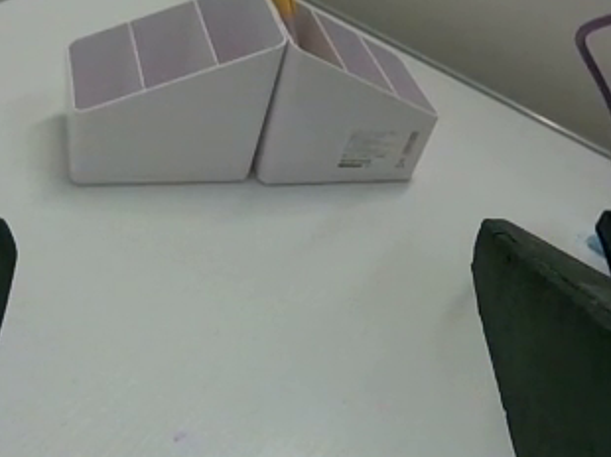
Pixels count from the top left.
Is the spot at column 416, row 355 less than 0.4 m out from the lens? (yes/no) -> no
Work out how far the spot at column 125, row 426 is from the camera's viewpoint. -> approximately 0.446 m
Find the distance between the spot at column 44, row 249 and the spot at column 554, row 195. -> approximately 0.447 m
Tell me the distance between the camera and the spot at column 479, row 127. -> approximately 0.762 m
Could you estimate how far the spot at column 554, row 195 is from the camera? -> approximately 0.708 m
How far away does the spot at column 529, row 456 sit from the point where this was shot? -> approximately 0.126 m
